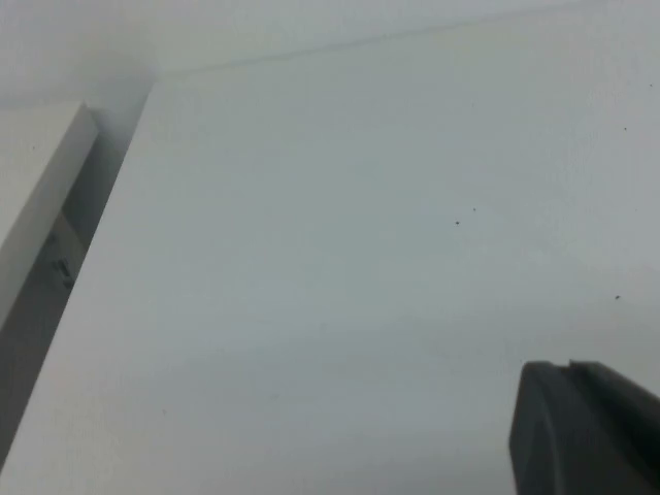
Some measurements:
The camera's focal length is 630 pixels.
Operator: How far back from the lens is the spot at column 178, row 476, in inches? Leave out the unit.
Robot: 10.5
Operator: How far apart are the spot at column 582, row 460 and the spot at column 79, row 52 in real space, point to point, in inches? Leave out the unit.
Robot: 22.4
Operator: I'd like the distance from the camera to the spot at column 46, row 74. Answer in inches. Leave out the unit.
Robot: 22.2
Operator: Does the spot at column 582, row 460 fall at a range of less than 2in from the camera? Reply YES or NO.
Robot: NO
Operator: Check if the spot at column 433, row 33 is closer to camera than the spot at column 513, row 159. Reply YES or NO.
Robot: NO
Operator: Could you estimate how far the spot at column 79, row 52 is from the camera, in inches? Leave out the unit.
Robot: 21.6
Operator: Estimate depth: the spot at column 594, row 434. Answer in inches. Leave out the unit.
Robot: 3.4
